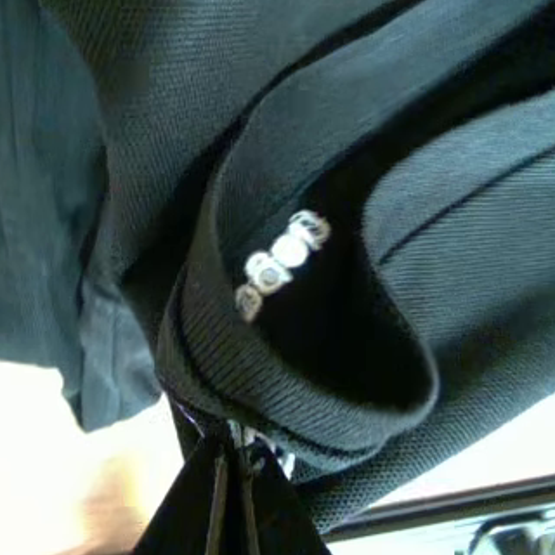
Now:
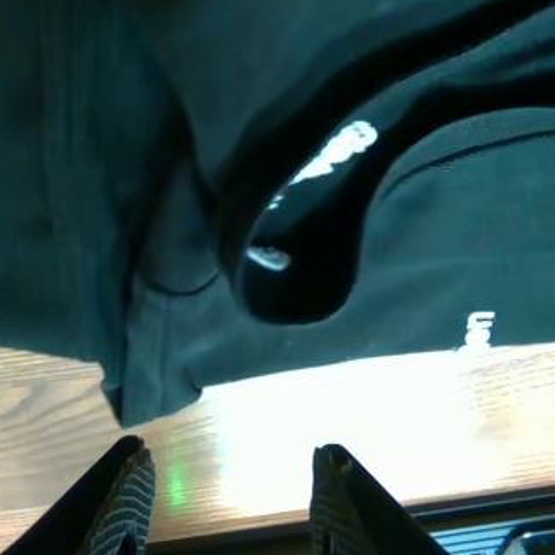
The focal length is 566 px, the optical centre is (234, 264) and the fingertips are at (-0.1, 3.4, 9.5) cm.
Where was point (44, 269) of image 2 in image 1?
out of view
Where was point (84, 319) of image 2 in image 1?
[40, 326]
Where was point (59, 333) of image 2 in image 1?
[17, 340]
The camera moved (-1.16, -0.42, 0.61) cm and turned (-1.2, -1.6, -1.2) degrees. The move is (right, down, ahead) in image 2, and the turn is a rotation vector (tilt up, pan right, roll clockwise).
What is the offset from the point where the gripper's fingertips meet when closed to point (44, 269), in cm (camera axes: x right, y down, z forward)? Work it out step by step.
Same point in image 1: out of view, so can't triangulate
Depth by eye ≈ 18.6 cm
Right of the camera = (x - centre x) · depth / focal length = (44 - 234) · 18.6 / 566 = -6.2 cm
Down from the camera = (y - centre y) · depth / focal length = (269 - 264) · 18.6 / 566 = 0.2 cm
From the fingertips = (right, down, depth) - fingertips = (-6.2, 0.2, 18.6) - (-0.1, 3.4, 9.5) = (-6.1, -3.2, 9.1) cm
Between the fingers? no
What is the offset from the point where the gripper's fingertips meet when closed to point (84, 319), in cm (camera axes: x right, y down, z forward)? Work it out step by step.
Same point in image 1: (40, 326)
Lens distortion: small
Corrected for the turn = (40, 326) rotated by (1.2, 1.6, 1.2) degrees = (57, 310)
Parallax in x = 57 - 84 = -27 px
Pixels from centre = 57 - 234 = -177 px
Depth = (focal length · move right - pixels from centre · move ahead) / parallax = (566 · (-1.16) - (-177) · 0.61) / (-27) = (-656.56 - (-107.97)) / (-27) = -548.59 / (-27) = 20.3 cm
Right of the camera = (x - centre x) · depth / focal length = (84 - 234) · 20.3 / 566 = -5.4 cm
Down from the camera = (y - centre y) · depth / focal length = (319 - 264) · 20.3 / 566 = 2.0 cm
From the fingertips = (right, down, depth) - fingertips = (-5.4, 2.0, 20.3) - (-0.1, 3.4, 9.5) = (-5.3, -1.4, 10.8) cm
Between the fingers? no
